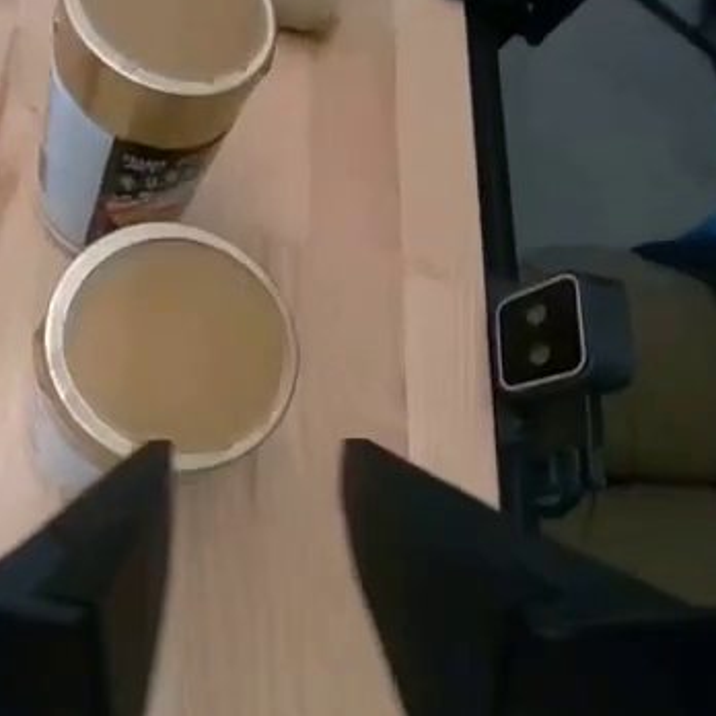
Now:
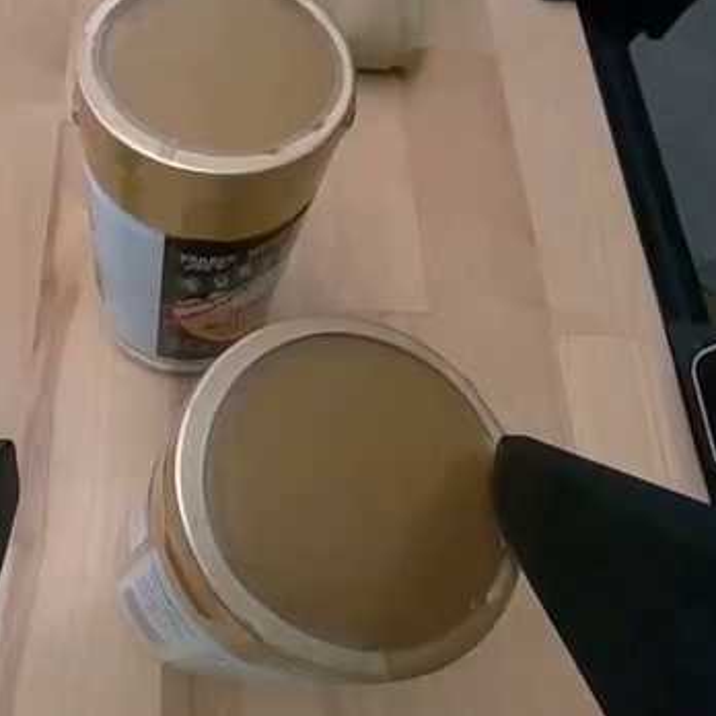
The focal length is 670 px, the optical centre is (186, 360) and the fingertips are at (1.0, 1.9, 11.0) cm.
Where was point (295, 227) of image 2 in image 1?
[214, 148]
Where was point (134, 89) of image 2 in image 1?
[103, 7]
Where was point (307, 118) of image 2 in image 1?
[235, 59]
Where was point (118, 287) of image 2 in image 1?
[60, 178]
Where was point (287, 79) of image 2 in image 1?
[222, 23]
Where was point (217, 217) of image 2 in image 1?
[156, 127]
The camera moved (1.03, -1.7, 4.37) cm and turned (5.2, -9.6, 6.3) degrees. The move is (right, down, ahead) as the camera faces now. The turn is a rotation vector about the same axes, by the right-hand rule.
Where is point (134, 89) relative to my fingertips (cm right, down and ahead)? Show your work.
Same point in image 1: (103, 7)
Lens distortion: small
With the camera's turn undone = (103, 7) rotated by (-5.2, 9.6, -6.3) degrees = (184, 89)
Disparity in x = 184 - 134 = 50 px
Pixels from centre = 184 - 186 = -2 px
Depth = (focal length * move right - pixels from centre * move ahead) / disparity = (670 * 1.03 - (-2) * 4.37) / 50 = (690.1 - (-8.74)) / 50 = 698.84 / 50 = 14.0 cm
Right of the camera = (x - centre x) * depth / focal length = (134 - 186) * 14.0 / 670 = -1.1 cm
Down from the camera = (y - centre y) * depth / focal length = (89 - 360) * 14.0 / 670 = -5.7 cm
Offset = (right, down, depth) - fingertips = (-1.1, -5.7, 14.0) - (1.0, 1.9, 11.0) = (-2.1, -7.6, 3.0) cm
If I closed now, would that point be between the fingertips? no
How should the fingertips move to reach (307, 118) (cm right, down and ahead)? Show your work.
Same point in image 1: (235, 59)
Lens distortion: small
With the camera's turn undone = (235, 59) rotated by (-5.2, 9.6, -6.3) degrees = (316, 114)
Disparity in x = 316 - 307 = 9 px, too small to triangulate
Depth ≈ 13.2 cm
Right of the camera = (x - centre x) * depth / focal length = (307 - 186) * 13.2 / 670 = 2.4 cm
Down from the camera = (y - centre y) * depth / focal length = (118 - 360) * 13.2 / 670 = -4.8 cm
Offset = (right, down, depth) - fingertips = (2.4, -4.8, 13.2) - (1.0, 1.9, 11.0) = (1.4, -6.7, 2.2) cm
If I closed now, would that point be between the fingertips? no
